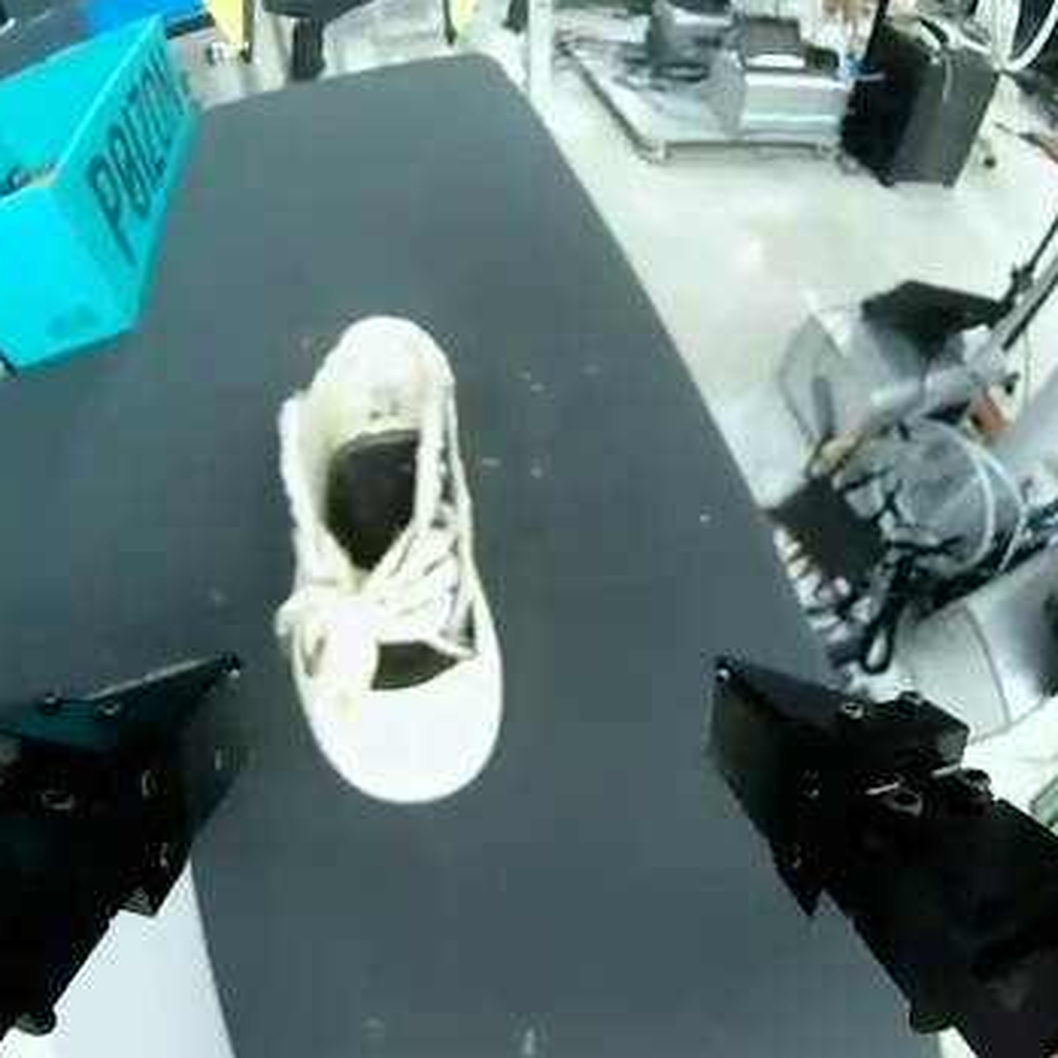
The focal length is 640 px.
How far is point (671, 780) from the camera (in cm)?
27.9
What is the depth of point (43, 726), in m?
0.066
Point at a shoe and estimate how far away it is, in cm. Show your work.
Pixel: (386, 635)
Edge pixels: (295, 577), (472, 548)
Size in the image = √((472 − 295)² + (577 − 548)²) = 179 px
Real size ≈ 7.8 cm
Depth = focal length × real size / size in the image = 640 × 7.8 / 179 = 27.9 cm
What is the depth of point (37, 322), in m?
0.420
